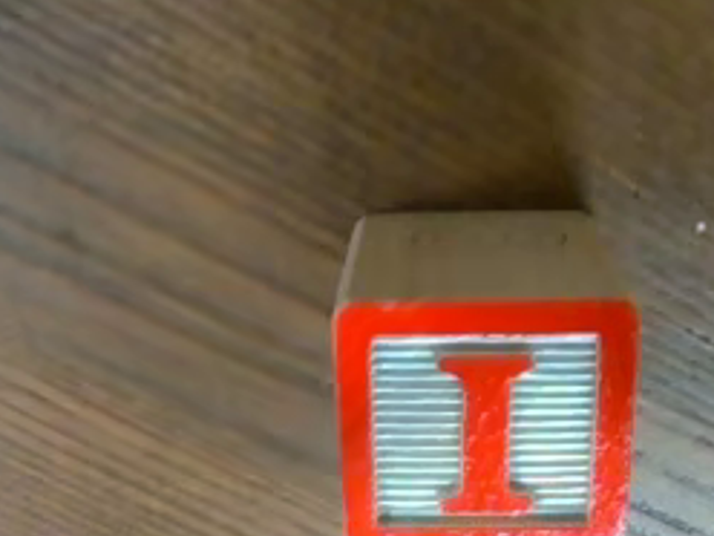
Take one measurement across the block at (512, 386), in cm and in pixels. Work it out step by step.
Real size ≈ 3.0 cm
Endpoints: (338, 386), (634, 386)
Size in the image = 634 − 338 = 296 px
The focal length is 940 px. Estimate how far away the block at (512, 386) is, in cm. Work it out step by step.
Depth = focal length × real size ÷ size in the image = 940 × 3.0 ÷ 296 = 9.5 cm
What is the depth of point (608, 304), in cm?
9.1
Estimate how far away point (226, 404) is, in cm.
12.7
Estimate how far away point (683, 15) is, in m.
0.112
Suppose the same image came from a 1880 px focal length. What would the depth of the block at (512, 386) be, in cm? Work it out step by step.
Depth = focal length × real size ÷ size in the image = 1880 × 3.0 ÷ 296 = 19.1 cm
